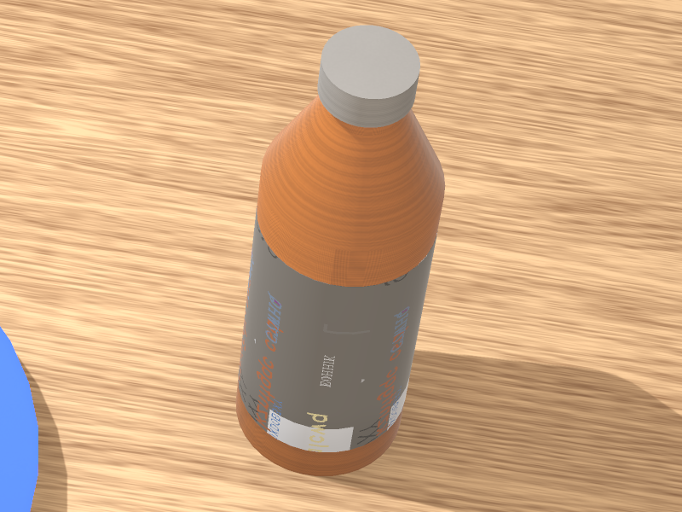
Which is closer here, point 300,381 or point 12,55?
point 300,381

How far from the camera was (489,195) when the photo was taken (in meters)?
1.024

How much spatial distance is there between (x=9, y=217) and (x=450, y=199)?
0.165m

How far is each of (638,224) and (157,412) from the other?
0.202 metres

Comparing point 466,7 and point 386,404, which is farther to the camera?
point 466,7

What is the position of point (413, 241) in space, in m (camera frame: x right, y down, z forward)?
(0.023, -0.004, 0.847)

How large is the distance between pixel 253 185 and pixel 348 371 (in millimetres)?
146

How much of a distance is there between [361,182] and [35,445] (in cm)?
16.0

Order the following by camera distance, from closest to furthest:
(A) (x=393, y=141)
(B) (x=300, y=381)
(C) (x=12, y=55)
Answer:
(A) (x=393, y=141) → (B) (x=300, y=381) → (C) (x=12, y=55)

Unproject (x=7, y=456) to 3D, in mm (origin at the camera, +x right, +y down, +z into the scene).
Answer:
(-112, 67, 908)

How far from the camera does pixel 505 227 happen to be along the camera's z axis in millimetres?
1015

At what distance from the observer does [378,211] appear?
32.85 inches

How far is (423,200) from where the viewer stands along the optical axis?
33.22 inches

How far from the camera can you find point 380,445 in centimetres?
93.9

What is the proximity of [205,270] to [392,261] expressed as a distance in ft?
0.508

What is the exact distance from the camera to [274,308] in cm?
87.8

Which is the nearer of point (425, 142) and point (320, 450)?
point (425, 142)

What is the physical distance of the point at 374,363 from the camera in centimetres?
89.1

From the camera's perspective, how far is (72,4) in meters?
1.064

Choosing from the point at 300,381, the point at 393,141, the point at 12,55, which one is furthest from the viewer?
the point at 12,55

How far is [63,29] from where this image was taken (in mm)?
1056

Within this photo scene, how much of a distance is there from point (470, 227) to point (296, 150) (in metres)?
0.188

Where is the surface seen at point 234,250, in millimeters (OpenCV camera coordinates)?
(-39, -2, 996)
